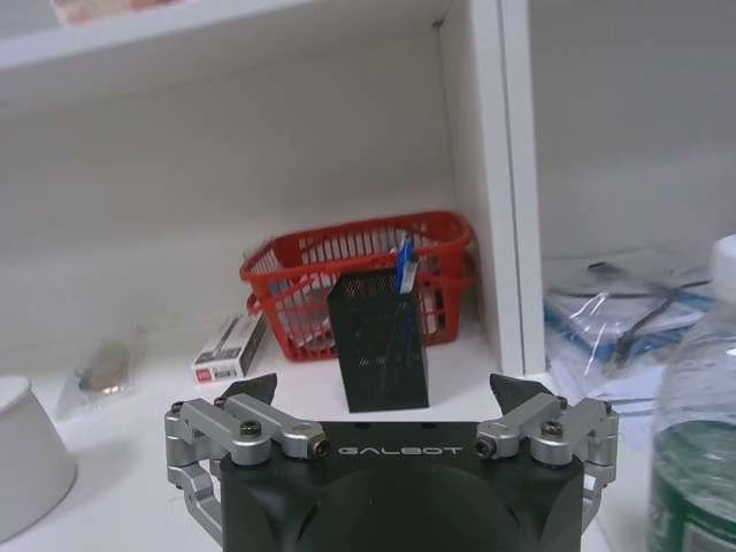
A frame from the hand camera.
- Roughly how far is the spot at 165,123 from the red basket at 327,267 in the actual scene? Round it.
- Around 13 inches, point to point.
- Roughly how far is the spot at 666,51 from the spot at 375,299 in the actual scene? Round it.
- Around 19 inches, point to point.
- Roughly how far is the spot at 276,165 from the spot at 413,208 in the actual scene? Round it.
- Around 7 inches, point to point.
